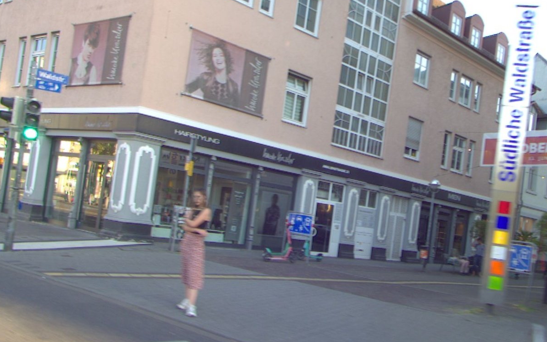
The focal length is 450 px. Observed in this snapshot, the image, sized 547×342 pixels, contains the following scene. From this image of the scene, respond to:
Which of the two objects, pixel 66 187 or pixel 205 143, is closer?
pixel 205 143

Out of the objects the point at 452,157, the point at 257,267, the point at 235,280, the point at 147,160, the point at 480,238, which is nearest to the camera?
the point at 235,280

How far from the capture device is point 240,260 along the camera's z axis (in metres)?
13.0

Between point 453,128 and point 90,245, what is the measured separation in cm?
1821

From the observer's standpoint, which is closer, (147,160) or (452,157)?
(147,160)

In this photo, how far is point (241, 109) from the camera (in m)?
16.2

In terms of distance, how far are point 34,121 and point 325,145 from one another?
1089 centimetres

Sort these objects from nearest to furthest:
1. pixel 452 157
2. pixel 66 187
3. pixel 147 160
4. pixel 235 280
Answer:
pixel 235 280 → pixel 147 160 → pixel 66 187 → pixel 452 157

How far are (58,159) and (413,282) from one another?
44.1 feet

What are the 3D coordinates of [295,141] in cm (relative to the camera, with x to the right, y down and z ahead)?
(88, -110, 1742)

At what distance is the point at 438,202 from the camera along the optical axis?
2236 centimetres

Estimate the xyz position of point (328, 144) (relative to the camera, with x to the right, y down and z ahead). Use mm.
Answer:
(2263, -1038, 18318)

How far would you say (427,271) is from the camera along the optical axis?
18.0 m

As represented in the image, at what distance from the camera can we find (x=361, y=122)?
1966cm

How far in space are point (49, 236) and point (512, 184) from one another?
40.0 ft

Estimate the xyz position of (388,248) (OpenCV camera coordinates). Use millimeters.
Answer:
(5468, 3503, 20666)

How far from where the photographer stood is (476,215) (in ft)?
79.7

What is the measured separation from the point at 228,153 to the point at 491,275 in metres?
9.68

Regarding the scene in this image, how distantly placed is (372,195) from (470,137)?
7.40m

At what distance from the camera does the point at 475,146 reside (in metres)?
24.2

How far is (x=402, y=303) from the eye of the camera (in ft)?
29.4

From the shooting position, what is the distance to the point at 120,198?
46.1 feet

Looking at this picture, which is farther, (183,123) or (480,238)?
(480,238)
